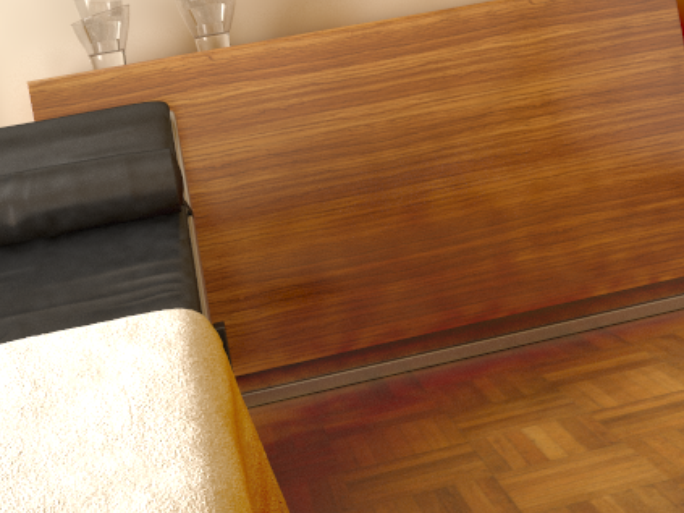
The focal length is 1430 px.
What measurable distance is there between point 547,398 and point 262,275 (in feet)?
2.78

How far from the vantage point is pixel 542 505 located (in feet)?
8.20

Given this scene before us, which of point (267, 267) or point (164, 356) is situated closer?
point (164, 356)

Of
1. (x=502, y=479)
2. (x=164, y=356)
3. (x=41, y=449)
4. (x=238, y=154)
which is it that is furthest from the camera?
(x=238, y=154)

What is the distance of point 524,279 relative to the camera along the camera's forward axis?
373cm

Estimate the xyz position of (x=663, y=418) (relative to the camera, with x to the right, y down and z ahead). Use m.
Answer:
(0.64, 0.32, 2.85)

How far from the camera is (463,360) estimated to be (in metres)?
3.74

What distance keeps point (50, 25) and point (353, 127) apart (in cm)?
94

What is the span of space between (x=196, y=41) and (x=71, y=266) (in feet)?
3.46

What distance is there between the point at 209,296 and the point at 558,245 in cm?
90

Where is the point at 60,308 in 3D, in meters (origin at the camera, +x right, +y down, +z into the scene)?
(-0.52, 0.09, 2.75)

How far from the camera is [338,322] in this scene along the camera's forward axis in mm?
3695

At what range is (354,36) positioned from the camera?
11.9ft

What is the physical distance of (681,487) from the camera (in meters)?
2.43

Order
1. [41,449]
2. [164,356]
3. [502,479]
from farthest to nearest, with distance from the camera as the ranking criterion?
[502,479], [164,356], [41,449]

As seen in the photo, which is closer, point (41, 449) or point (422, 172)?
point (41, 449)

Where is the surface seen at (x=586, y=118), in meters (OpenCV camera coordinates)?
(0.64, -0.36, 3.70)

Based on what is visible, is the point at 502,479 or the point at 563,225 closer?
the point at 502,479

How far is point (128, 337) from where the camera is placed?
6.31 feet

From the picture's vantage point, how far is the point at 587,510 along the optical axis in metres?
2.43

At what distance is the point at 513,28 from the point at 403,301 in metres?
0.76

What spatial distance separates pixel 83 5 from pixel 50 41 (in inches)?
13.9

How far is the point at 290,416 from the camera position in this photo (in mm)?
3523
